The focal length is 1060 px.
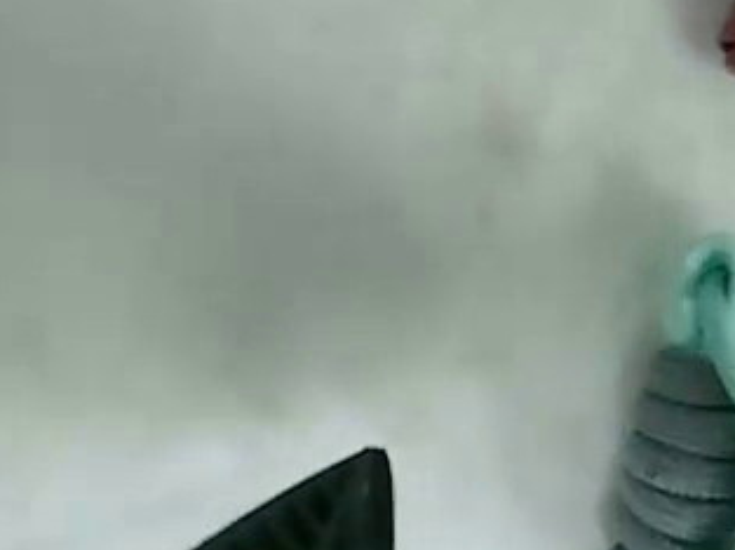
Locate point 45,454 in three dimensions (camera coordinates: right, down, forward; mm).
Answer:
(-44, 25, 149)

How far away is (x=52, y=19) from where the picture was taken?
5.43 inches

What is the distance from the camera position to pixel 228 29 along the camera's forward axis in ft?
0.460

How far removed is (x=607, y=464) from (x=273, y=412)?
5.1 cm

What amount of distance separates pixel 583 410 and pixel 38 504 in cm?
7.9

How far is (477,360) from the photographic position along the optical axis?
6.01 inches

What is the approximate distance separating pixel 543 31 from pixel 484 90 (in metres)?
0.011

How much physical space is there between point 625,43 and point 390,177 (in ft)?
0.123

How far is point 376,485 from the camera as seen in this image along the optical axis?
4.97 inches

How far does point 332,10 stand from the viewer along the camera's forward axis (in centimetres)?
14.1

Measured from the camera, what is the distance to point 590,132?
0.148 meters

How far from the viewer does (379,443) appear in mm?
153

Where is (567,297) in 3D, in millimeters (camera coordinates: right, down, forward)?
(29, 3, 152)

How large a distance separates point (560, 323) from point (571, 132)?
0.090 ft

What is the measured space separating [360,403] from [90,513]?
0.133 ft

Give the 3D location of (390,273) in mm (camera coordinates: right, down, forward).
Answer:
(3, 0, 149)

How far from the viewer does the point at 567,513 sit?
159mm

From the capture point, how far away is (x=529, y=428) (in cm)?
15.6
